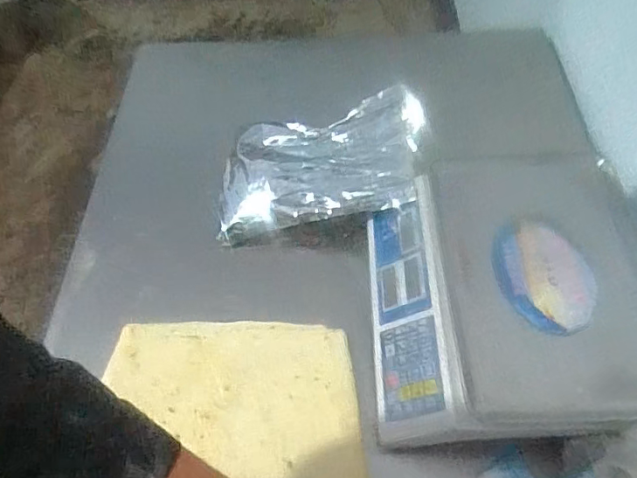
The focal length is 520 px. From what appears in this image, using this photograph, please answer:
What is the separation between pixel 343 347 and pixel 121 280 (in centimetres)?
36.3

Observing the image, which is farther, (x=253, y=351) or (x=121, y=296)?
(x=121, y=296)

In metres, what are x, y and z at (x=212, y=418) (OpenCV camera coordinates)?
(-0.124, 0.210, 0.620)

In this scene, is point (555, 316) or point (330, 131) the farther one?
point (330, 131)

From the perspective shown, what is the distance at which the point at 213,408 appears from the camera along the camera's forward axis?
24.67 inches

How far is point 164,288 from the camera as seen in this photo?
0.795 metres

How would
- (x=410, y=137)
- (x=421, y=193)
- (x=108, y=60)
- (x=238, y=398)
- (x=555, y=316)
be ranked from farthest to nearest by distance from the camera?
(x=108, y=60)
(x=410, y=137)
(x=421, y=193)
(x=238, y=398)
(x=555, y=316)

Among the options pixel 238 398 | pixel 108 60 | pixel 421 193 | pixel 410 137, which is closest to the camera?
pixel 238 398

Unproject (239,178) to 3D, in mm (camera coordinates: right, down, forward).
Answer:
(-117, -90, 779)

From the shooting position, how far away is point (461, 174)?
691 mm

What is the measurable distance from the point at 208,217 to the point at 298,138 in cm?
18.4

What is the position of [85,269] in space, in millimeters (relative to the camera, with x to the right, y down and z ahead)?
(-346, 45, 783)

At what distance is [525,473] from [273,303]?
1.368 feet

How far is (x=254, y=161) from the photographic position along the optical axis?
786 mm

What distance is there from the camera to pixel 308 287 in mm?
793

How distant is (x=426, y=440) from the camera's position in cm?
55.6

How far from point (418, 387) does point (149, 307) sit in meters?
0.431

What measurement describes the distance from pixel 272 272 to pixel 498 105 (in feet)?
1.797

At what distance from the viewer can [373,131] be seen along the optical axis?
783 millimetres

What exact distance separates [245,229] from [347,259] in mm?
154

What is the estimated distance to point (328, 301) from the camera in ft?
2.603

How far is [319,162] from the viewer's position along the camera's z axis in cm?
76.4

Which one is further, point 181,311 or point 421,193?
point 181,311
